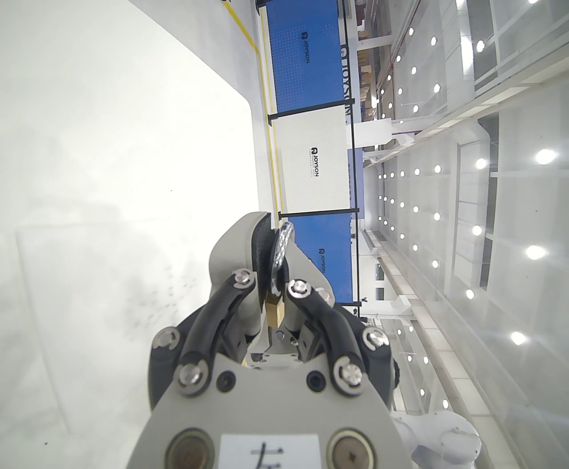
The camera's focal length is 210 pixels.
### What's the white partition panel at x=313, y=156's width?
89.9 centimetres

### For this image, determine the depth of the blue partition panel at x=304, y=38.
246.0 centimetres

